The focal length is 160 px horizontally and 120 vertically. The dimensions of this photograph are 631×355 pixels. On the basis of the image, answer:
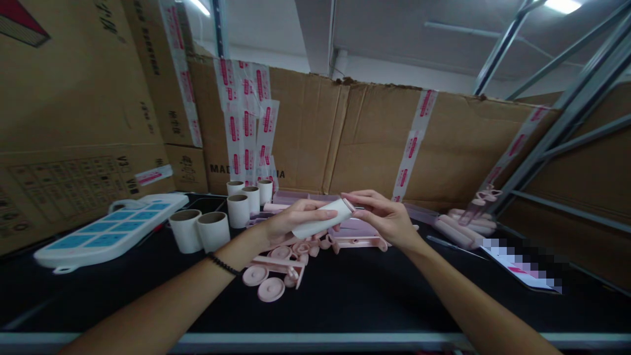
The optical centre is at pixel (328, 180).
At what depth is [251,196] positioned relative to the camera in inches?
16.60

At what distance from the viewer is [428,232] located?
1.600ft

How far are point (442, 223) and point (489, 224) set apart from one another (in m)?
0.134

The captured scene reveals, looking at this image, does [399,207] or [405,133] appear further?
[405,133]

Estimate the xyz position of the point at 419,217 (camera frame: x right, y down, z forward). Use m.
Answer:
(0.303, 0.166, 0.535)

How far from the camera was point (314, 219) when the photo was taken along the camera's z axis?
22.8 cm

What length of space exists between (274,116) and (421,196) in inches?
24.19

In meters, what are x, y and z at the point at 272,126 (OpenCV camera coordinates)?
(-0.159, -0.196, 0.450)

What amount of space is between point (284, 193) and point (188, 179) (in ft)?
0.996

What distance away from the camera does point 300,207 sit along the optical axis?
0.870ft

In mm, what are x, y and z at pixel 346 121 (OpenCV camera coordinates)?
(51, -221, 460)

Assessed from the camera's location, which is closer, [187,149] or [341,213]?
[341,213]

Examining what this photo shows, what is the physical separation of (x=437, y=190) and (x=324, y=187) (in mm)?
423

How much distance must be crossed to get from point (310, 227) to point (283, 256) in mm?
130

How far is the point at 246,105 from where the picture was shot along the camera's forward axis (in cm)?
41.9

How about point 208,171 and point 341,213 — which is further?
point 208,171

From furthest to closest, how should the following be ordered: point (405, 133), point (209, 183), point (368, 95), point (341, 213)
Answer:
point (209, 183) → point (405, 133) → point (368, 95) → point (341, 213)

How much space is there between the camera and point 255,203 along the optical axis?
45.1 cm

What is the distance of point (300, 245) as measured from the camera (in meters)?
0.340

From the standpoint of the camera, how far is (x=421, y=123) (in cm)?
47.0

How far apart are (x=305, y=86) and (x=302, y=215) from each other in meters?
0.418

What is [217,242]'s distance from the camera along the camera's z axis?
29.1cm

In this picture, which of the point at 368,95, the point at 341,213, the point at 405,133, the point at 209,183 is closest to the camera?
the point at 341,213
